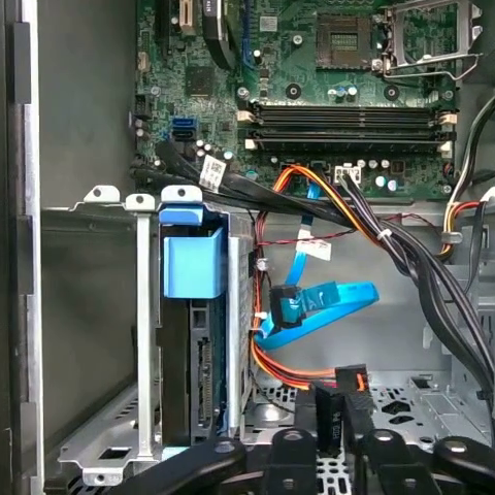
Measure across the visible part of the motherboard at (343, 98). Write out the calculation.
Physical size ≈ 24.3 cm
Endpoints: (136, 91), (455, 103)
Apparent size = √((455 − 136)² + (103 − 91)²) = 319 px
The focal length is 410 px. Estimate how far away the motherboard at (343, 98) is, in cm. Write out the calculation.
Distance from the camera = focal length × physical size ÷ apparent size = 410 × 24.3 ÷ 319 = 31.2 cm
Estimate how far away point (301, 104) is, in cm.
31.1
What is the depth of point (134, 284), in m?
0.320
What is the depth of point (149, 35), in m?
0.307
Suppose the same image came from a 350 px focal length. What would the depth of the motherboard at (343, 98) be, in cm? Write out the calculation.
Distance from the camera = focal length × physical size ÷ apparent size = 350 × 24.3 ÷ 319 = 26.7 cm
